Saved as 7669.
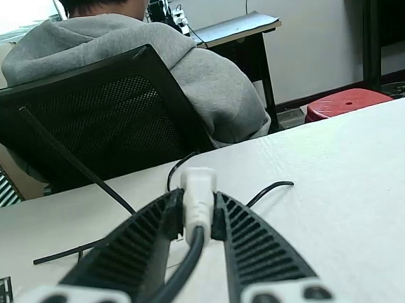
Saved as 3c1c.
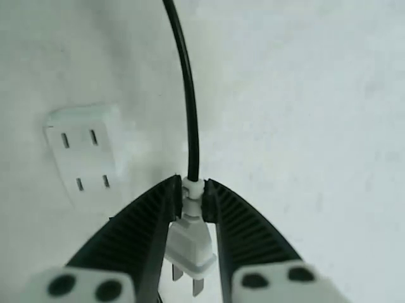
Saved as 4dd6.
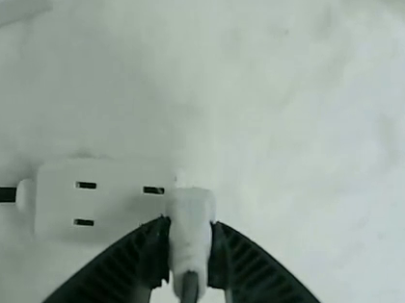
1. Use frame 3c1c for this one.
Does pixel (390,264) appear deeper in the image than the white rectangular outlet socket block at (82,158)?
Yep.
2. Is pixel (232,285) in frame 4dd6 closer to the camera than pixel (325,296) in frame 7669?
Nope.
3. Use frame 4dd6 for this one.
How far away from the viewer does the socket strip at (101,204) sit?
5.9 inches.
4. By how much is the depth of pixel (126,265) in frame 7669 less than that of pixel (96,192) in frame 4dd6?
2.4 inches.
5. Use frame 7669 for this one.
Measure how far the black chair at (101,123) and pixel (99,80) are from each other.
3.0 inches.
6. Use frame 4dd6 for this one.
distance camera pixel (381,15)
6.5 inches.
